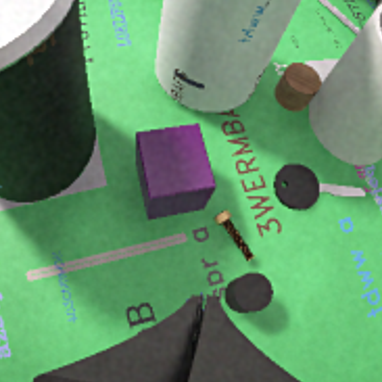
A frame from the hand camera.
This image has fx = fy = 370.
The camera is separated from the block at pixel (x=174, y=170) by 17 cm.
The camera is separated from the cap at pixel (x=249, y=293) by 17 cm.
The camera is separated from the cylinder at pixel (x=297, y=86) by 21 cm.
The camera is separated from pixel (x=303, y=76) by 22 cm.
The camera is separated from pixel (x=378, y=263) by 20 cm.
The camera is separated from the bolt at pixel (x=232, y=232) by 19 cm.
